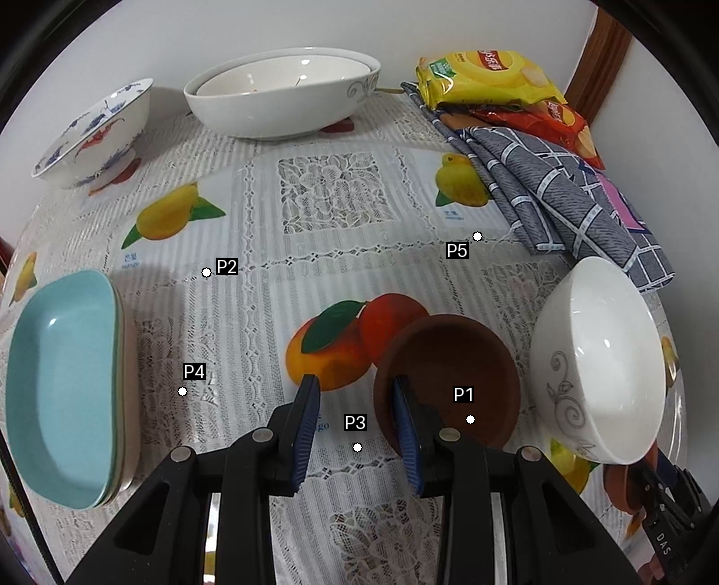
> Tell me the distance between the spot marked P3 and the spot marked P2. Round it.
Straight-line distance, the spot marked P3 to the spot marked P2: 13 centimetres.
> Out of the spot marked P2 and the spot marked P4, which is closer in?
From the camera's viewpoint, the closer of the spot marked P2 and the spot marked P4 is the spot marked P4.
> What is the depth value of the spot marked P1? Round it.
From where the picture was taken, the spot marked P1 is about 12 centimetres away.
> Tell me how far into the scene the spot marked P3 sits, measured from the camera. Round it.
The estimated depth of the spot marked P3 from the camera is 12 centimetres.
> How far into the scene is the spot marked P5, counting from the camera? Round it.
The camera sees the spot marked P5 at a depth of 19 centimetres.
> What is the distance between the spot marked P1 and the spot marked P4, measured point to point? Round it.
Taking depth into account, the spot marked P1 and the spot marked P4 are 15 centimetres apart.
